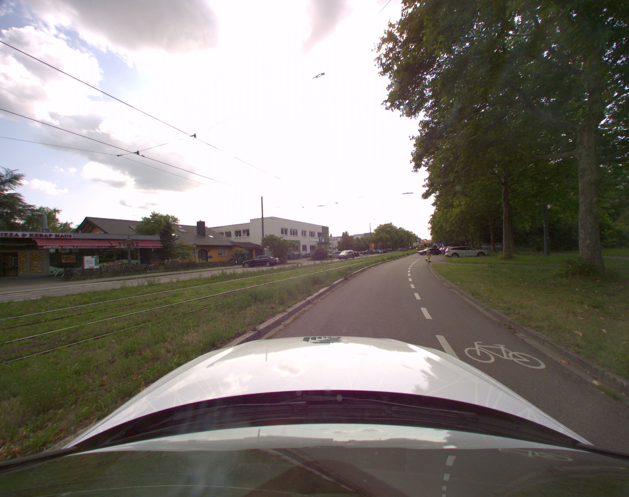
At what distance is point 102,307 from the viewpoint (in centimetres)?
746

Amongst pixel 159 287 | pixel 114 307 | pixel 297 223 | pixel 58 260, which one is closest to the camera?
pixel 114 307

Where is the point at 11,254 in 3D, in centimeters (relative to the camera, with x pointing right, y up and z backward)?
(-2817, -65, -2156)

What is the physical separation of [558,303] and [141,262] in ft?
113

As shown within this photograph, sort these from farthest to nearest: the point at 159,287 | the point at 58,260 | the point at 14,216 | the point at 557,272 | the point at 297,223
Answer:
the point at 297,223
the point at 14,216
the point at 58,260
the point at 159,287
the point at 557,272

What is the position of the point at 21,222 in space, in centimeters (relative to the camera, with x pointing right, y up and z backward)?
(-4657, 385, -3691)

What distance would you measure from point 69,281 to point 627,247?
5066 cm

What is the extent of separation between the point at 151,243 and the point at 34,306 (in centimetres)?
2222

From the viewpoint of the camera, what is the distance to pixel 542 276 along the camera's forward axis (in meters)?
8.60

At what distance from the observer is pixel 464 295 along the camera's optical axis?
7.38m

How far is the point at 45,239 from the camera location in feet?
67.4

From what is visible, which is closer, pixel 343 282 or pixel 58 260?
pixel 343 282

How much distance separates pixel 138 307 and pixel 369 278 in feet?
30.8

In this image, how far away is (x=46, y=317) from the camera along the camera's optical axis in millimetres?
6476

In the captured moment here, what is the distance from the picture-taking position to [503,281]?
334 inches

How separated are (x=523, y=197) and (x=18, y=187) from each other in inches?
2743

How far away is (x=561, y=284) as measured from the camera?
746cm

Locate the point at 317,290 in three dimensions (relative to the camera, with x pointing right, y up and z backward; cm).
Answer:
(-6, -145, -792)

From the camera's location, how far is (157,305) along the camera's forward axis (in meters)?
7.27

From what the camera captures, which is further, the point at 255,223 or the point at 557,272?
the point at 255,223

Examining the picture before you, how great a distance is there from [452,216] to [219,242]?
121 feet

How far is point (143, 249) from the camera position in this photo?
27876mm

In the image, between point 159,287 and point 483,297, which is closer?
point 483,297
